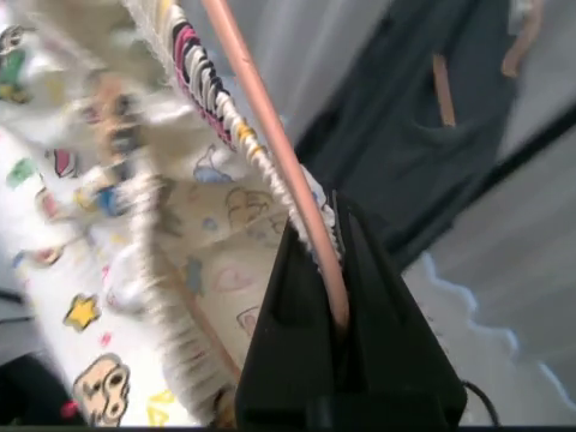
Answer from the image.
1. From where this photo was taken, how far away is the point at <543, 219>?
Approximately 1095 mm.
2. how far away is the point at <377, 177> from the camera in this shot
The depth is 493 mm.
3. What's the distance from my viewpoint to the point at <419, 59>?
That's 468 mm.
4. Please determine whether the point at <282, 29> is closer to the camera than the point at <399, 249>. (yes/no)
no
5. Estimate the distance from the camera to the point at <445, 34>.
434 mm from the camera.
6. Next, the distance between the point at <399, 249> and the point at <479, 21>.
I'd say 251 mm.
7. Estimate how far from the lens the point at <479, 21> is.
397 mm.
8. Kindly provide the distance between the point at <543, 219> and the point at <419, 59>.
I'd say 870 mm.
